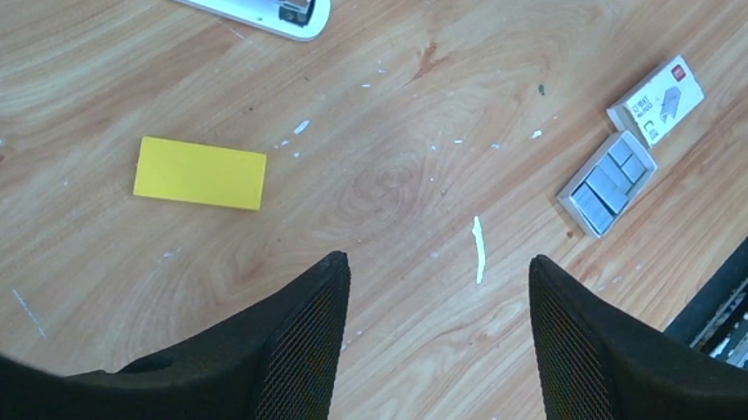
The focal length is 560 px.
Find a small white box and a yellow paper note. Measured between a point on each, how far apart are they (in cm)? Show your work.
Small white box: at (651, 110), depth: about 31.3 cm
Yellow paper note: at (188, 171), depth: about 23.1 cm
Gap in the image plane: about 22.8 cm
Depth gap = 31.3 - 23.1 = 8.2 cm
Straight-line distance = sqrt(gap in the image plane^2 + depth gap^2) = sqrt(22.8^2 + 8.2^2) = 24.2 cm
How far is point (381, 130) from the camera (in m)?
0.275
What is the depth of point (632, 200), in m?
0.324
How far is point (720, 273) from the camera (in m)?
0.357
